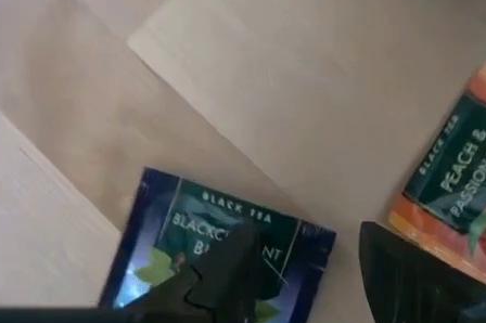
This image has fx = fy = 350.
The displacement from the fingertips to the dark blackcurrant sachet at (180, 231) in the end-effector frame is 4 centimeters left, 0 centimeters up and 1 centimeter forward.
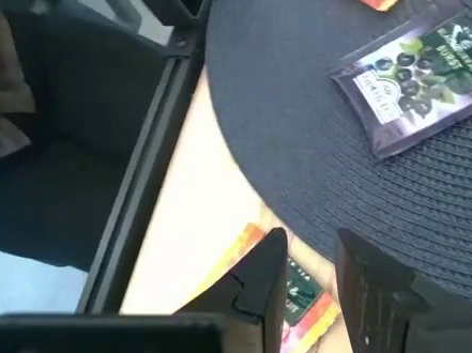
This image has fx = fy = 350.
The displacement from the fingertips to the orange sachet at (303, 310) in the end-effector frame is 0 centimeters left, 6 centimeters down and 4 centimeters forward.
